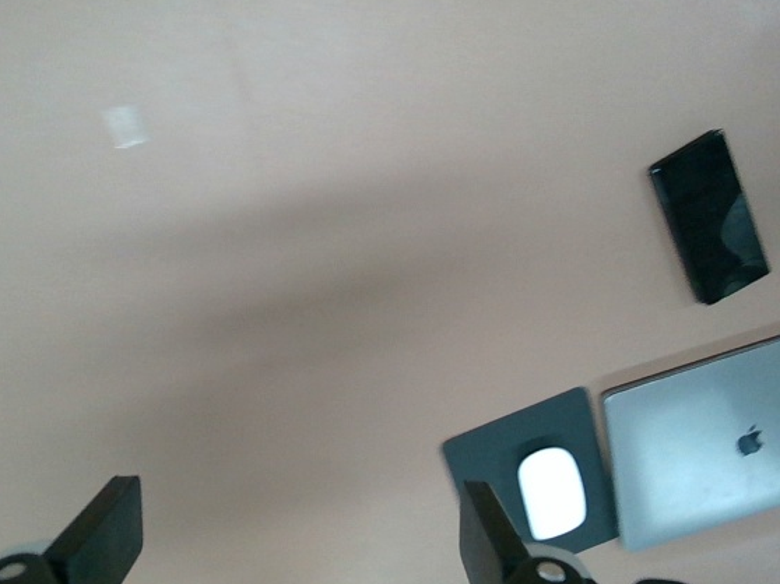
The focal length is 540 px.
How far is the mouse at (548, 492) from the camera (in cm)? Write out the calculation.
Real span ≈ 6.4 cm
Edge pixels: (523, 499), (582, 484)
Apparent span = √((582 − 523)² + (499 − 484)²) = 61 px
Distance = focal length × real span ÷ apparent span = 540 × 6.4 ÷ 61 = 56.7 cm
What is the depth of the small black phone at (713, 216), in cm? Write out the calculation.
Real span ≈ 7.7 cm
Edge pixels: (671, 231), (746, 205)
Apparent span = √((746 − 671)² + (231 − 205)²) = 79 px
Distance = focal length × real span ÷ apparent span = 540 × 7.7 ÷ 79 = 52.6 cm
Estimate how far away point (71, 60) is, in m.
0.41
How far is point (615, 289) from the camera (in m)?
0.52
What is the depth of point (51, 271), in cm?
45.0
